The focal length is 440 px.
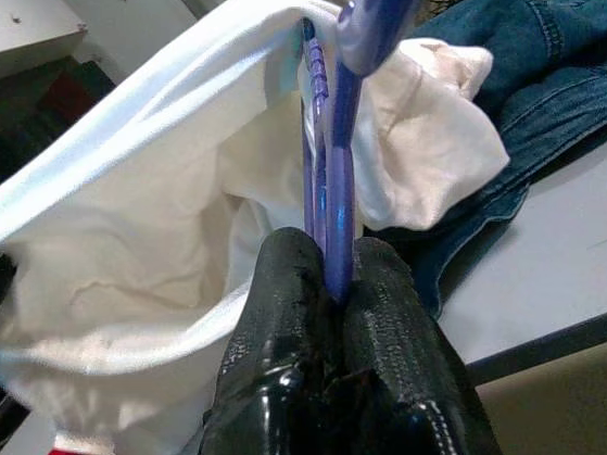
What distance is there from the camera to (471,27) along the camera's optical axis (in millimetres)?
279

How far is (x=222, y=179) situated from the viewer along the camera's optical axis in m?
0.23

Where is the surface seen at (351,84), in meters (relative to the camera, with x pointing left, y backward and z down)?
(-0.007, -0.065, -0.022)

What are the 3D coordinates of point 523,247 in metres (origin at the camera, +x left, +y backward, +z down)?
(-0.123, -0.246, 0.011)

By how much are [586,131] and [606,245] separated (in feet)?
0.28

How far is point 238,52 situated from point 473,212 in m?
0.19

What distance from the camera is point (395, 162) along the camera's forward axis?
0.736 feet

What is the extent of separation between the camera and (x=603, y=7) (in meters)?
0.28

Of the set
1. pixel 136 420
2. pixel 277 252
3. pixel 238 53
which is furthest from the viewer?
pixel 136 420

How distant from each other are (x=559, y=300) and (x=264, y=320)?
7.79 inches

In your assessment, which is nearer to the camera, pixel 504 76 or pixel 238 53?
pixel 238 53

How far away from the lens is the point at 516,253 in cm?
24.7

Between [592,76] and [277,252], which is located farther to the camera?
[592,76]

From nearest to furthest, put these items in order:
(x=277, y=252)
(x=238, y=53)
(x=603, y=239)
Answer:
(x=277, y=252) < (x=238, y=53) < (x=603, y=239)

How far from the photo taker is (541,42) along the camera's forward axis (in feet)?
0.91

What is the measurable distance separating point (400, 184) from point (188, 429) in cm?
25.0

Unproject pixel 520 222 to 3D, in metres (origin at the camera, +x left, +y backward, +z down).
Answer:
(-0.128, -0.259, -0.003)

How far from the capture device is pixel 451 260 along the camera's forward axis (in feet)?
0.92

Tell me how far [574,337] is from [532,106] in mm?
144

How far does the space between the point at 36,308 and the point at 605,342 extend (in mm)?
293

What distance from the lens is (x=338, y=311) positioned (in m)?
0.07

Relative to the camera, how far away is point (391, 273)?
73 mm
